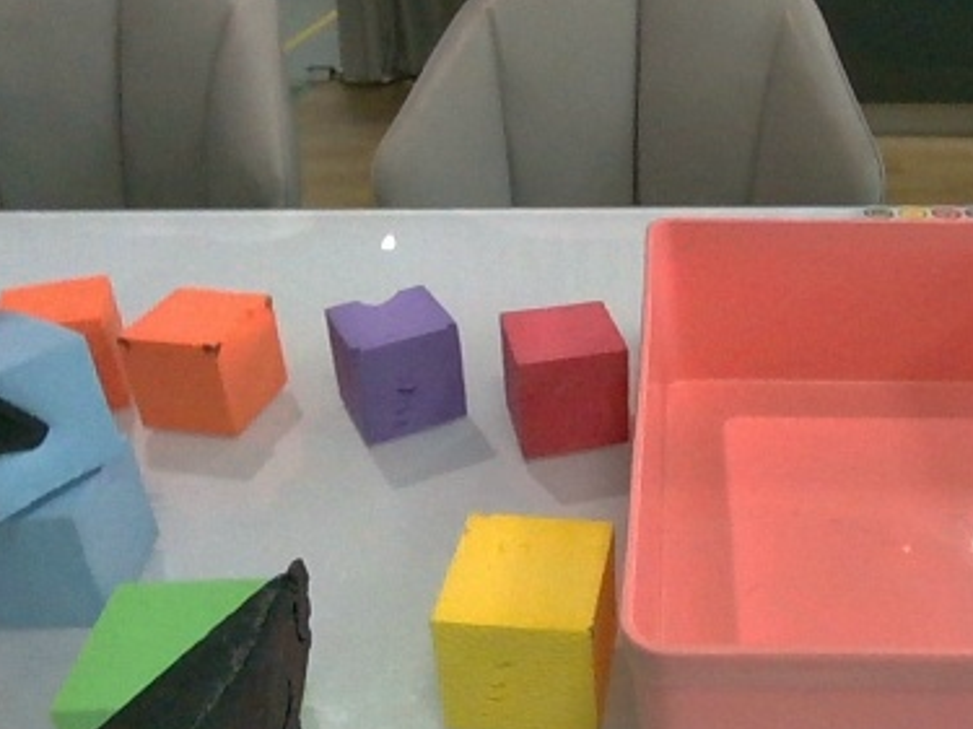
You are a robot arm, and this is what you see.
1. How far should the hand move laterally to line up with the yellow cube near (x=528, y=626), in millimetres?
left 38
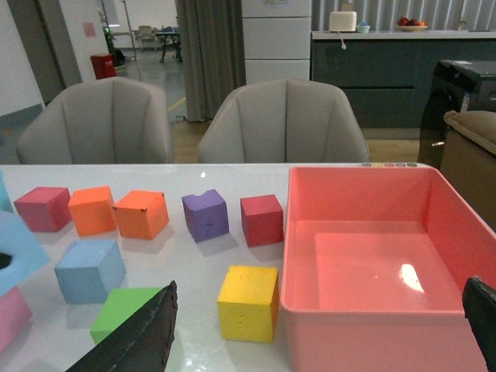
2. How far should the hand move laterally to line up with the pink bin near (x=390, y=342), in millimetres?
right 98
